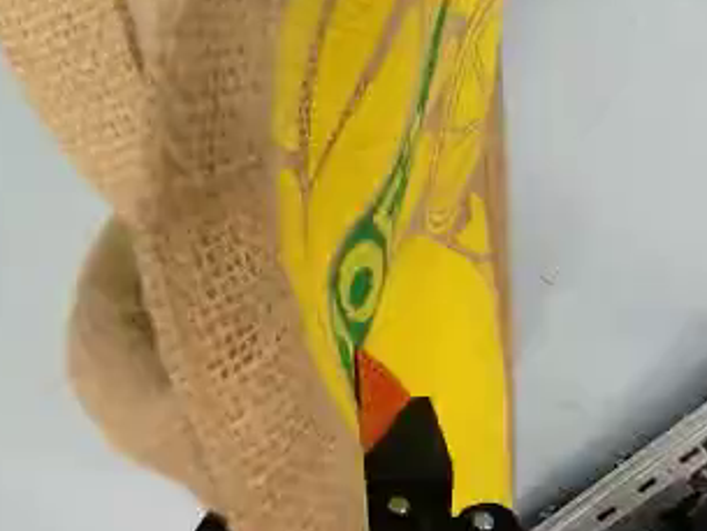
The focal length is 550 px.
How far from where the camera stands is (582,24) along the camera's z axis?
0.508m

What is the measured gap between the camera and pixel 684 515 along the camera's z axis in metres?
0.528

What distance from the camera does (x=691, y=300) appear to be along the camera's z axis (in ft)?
1.869

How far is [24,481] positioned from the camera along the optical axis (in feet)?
2.275

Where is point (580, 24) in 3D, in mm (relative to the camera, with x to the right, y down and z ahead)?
(207, -219, 509)

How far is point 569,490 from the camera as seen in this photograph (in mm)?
641

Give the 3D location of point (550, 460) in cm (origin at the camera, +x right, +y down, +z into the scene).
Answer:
(23.1, 22.8, 63.6)

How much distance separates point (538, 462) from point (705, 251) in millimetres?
294

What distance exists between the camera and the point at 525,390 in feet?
2.002

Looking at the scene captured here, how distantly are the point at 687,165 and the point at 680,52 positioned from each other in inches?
4.12

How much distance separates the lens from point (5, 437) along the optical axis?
67.5 centimetres

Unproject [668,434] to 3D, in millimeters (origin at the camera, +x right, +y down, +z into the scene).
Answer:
(320, 172, 550)

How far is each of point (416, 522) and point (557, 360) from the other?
52.6 centimetres

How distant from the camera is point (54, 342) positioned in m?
0.632

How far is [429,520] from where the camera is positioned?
12.6cm

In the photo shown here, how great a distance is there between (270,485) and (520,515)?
2.204ft
